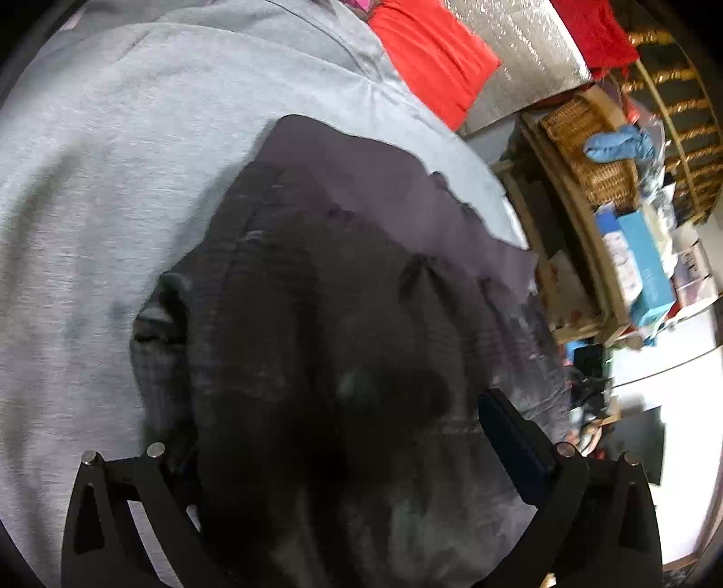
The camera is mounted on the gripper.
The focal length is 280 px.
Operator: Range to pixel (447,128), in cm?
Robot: Pixel (447,128) sits about 51.6 centimeters away.
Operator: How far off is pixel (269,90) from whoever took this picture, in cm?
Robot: It's roughly 18.0 centimeters from the lens.
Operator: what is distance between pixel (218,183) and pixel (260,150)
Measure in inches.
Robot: Roughly 1.3 inches in a straight line.
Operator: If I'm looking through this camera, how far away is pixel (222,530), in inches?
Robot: I'd say 2.2 inches.
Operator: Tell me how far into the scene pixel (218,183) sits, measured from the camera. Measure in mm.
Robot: Maybe 132 millimeters.
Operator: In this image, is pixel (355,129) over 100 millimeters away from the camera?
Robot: Yes.
